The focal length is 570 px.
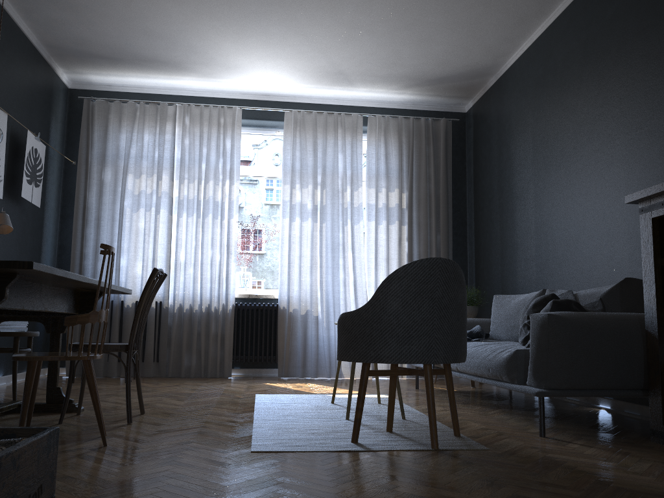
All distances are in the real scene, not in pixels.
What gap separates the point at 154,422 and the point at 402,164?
399 cm

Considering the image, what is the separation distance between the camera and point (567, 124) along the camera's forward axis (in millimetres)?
4303

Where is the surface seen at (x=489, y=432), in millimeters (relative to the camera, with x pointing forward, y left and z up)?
(2834, -775, -861)

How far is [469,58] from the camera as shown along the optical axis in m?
5.33

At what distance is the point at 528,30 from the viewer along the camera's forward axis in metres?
4.81

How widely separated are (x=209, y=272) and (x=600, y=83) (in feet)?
12.5

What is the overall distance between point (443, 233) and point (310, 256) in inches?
56.6

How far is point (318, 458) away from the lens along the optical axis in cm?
222

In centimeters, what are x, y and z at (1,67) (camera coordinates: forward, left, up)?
(448, 258, 148)

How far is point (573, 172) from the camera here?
165 inches

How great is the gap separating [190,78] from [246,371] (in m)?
3.04

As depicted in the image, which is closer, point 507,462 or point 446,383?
point 507,462

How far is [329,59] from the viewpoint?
540cm

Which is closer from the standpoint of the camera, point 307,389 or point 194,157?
point 307,389

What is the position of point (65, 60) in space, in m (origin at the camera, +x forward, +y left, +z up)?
(5.48, 2.54, 1.88)

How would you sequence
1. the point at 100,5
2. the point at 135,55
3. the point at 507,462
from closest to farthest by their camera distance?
the point at 507,462, the point at 100,5, the point at 135,55

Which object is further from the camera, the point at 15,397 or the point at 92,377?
the point at 15,397

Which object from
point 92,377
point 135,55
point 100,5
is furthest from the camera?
point 135,55

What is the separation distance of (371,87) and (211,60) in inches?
65.2

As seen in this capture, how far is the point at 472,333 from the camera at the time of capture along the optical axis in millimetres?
4204

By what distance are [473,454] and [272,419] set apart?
1204 millimetres

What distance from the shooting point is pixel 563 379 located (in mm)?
2724

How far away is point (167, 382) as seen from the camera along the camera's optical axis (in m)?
5.15
